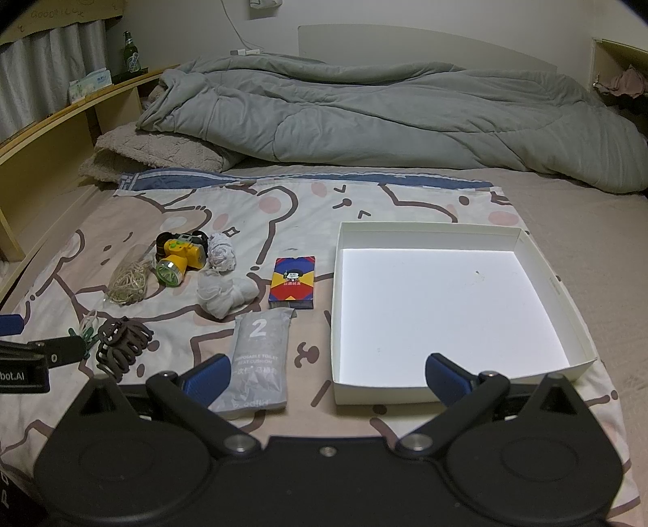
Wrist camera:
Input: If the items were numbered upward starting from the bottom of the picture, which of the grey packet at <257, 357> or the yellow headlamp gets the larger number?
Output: the yellow headlamp
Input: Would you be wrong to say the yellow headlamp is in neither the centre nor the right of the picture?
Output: no
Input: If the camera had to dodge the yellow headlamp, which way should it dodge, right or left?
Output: right
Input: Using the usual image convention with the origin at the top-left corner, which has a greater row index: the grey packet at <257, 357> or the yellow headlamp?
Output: the grey packet
